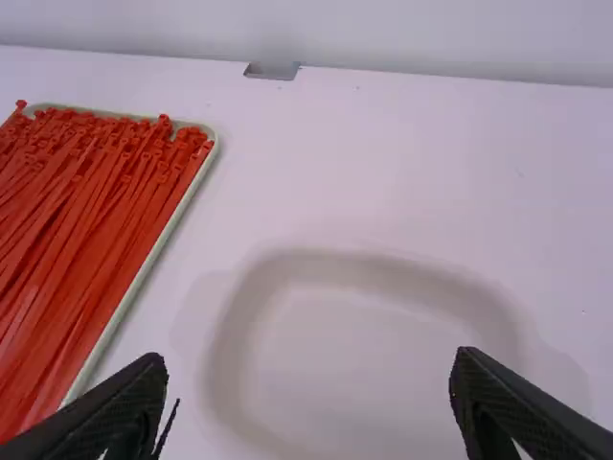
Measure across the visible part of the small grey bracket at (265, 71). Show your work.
Real span ≈ 6.8 cm
Endpoints: (244, 71), (297, 71)
Apparent span = 297 - 244 = 53 px
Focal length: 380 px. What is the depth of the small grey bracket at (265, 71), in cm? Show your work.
Distance from the camera = focal length · real span / apparent span = 380 · 6.8 / 53 = 48.8 cm
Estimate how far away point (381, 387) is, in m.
0.240
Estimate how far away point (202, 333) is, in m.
0.275
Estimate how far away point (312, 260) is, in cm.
29.8
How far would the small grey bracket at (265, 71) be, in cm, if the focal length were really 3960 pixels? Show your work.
Distance from the camera = focal length · real span / apparent span = 3960 · 6.8 / 53 = 508.1 cm
